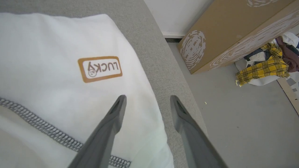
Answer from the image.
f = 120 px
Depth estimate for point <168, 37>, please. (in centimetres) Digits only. 78.8
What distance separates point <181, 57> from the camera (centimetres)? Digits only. 86.4
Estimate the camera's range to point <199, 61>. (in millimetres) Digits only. 734
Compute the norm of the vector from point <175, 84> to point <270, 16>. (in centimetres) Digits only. 51.0
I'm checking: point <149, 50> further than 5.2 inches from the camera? yes
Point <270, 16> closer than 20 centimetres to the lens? no
